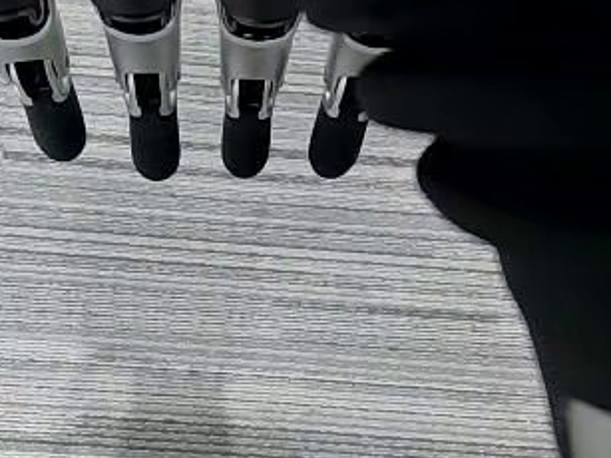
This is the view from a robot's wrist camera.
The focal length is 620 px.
whats closer to the camera the point at column 38, row 72 or the point at column 152, row 279 The point at column 38, row 72
Distance from camera: which is greater, the point at column 160, row 365 or the point at column 426, row 279? The point at column 426, row 279
How far is the point at column 136, row 226 from where the picture was taken? 57.0 cm
Say the depth of the point at column 70, row 172. 58.0 cm
Quick one: depth of the point at column 391, row 176? 65.5 cm
